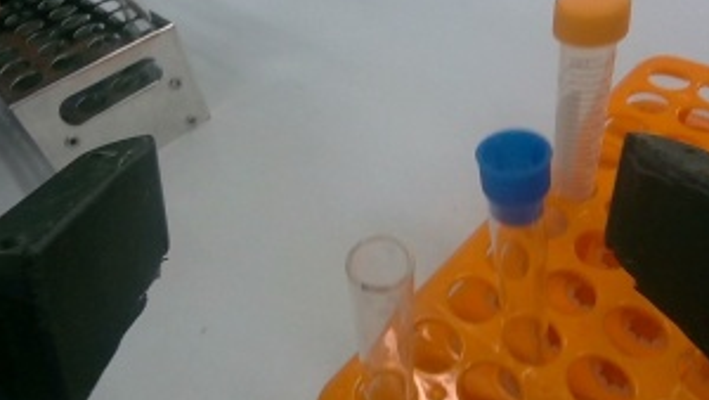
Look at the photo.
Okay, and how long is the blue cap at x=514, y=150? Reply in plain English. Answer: The actual length of the blue cap at x=514, y=150 is close to 22 mm.
